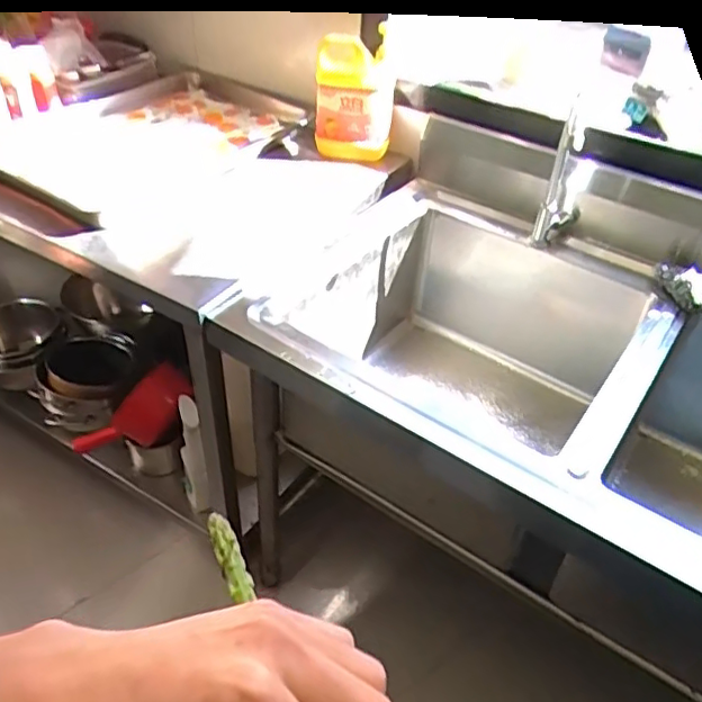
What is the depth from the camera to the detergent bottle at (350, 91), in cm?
130.5
